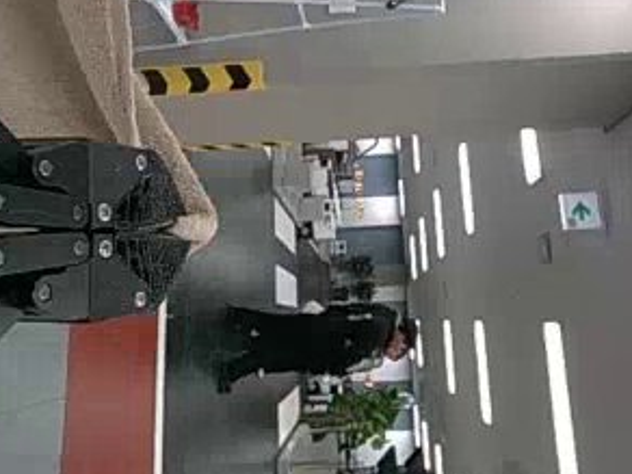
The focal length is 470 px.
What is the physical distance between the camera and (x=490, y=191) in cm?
524.8

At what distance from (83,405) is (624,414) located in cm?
289.5

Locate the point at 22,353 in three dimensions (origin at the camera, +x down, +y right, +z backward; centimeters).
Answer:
(41.1, -103.0, -171.7)

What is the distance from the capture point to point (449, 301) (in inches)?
318.70

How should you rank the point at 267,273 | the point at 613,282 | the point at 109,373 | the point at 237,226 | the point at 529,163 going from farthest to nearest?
the point at 267,273, the point at 237,226, the point at 529,163, the point at 613,282, the point at 109,373

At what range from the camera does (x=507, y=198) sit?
15.271 feet

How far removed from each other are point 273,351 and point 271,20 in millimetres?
2802

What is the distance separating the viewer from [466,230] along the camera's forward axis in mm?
6556

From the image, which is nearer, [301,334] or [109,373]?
[109,373]

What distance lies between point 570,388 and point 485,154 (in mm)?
2895

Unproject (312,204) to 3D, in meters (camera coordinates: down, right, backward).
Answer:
(-0.603, -0.045, -8.706)

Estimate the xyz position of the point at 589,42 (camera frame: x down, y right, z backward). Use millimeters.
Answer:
(-840, 1180, -1925)

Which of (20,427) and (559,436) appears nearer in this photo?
(20,427)

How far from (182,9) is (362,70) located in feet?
2.545

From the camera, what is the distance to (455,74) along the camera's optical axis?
2.074m

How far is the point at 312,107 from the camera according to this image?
7.706ft

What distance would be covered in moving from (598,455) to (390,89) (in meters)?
2.739

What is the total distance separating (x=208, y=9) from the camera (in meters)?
2.161

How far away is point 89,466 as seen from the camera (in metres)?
2.089

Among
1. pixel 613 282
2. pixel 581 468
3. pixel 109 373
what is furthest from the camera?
pixel 581 468

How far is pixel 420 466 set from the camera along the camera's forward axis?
234.82 inches

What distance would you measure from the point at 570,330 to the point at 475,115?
73.95 inches

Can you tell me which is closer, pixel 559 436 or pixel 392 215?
pixel 559 436
